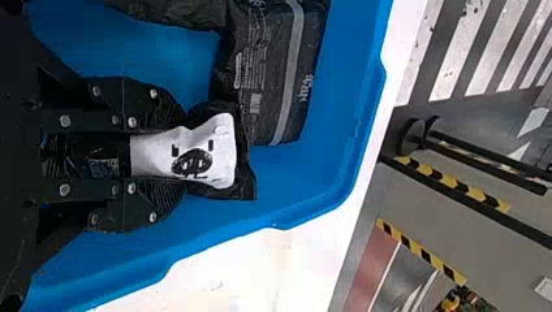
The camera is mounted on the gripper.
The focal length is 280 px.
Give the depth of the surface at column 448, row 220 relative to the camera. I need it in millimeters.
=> 2126 millimeters
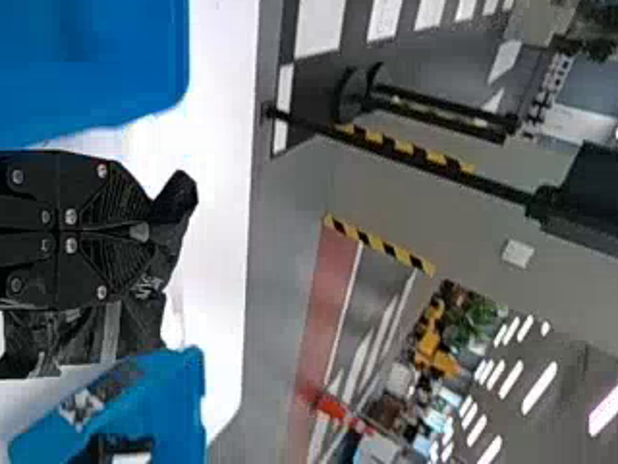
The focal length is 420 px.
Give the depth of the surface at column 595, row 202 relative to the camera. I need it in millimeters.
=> 1357 millimeters
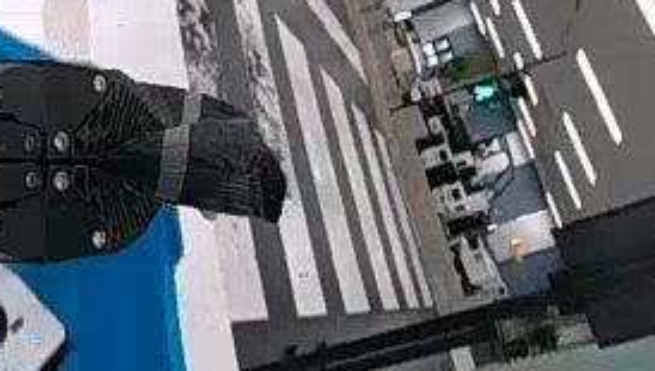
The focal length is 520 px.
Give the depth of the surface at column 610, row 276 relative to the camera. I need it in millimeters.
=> 1338 millimeters
